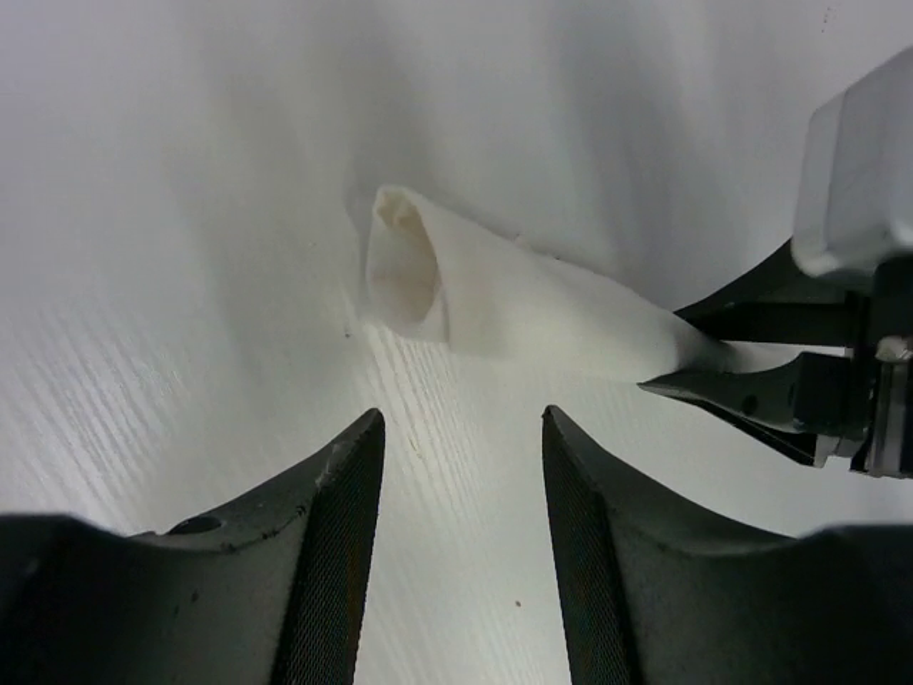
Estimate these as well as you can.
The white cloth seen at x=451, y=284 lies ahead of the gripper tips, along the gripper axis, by 2.8 inches.
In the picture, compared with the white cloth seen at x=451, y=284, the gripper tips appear lower.
